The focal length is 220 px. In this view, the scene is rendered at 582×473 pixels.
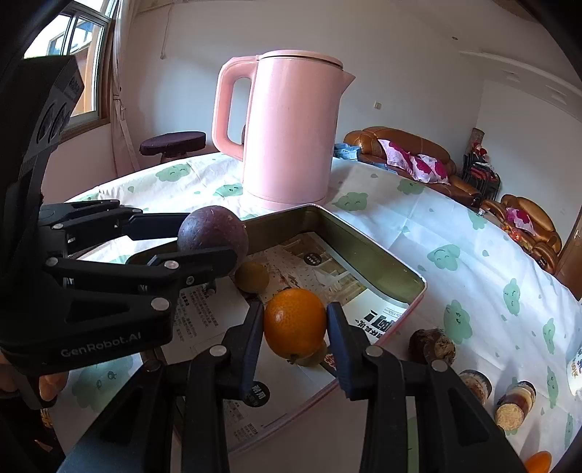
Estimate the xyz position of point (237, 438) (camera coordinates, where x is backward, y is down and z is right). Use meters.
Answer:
(-0.093, 0.110, -0.033)

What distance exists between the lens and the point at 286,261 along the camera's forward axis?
228mm

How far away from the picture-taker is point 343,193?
14.65 inches

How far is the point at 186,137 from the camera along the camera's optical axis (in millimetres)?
1579

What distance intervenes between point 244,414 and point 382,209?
33.2 centimetres

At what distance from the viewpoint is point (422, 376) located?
0.06m

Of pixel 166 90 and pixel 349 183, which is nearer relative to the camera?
pixel 349 183

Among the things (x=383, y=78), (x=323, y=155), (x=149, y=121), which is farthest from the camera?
(x=383, y=78)

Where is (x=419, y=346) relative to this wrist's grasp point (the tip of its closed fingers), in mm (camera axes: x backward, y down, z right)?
(-12, 38, 96)

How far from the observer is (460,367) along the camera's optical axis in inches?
5.50

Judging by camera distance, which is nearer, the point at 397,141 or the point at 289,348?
the point at 289,348

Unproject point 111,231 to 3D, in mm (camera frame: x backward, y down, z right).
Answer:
(-111, -13, -120)

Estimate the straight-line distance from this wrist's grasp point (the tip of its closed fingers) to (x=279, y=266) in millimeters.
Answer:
95

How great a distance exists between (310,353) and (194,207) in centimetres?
26.3

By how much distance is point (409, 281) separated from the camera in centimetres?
17.2

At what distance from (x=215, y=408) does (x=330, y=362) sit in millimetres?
110

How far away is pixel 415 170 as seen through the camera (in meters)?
2.13

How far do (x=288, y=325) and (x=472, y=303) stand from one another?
0.814 ft

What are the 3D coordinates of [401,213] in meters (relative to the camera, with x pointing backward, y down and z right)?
(-0.325, -0.060, 0.171)

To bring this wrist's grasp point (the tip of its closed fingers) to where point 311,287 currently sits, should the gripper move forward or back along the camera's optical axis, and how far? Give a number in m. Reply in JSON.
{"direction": "forward", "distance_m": 0.075}

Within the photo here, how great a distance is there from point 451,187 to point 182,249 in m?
3.22

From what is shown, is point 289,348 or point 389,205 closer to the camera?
point 289,348

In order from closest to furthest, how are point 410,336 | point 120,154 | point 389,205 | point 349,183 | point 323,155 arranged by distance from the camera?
1. point 410,336
2. point 323,155
3. point 389,205
4. point 349,183
5. point 120,154

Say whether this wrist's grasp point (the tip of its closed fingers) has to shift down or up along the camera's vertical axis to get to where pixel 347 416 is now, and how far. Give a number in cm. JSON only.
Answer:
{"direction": "down", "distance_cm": 7.3}

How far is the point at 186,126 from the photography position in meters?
1.83

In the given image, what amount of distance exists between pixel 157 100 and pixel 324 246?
2.42m

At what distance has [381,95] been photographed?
214.9 centimetres
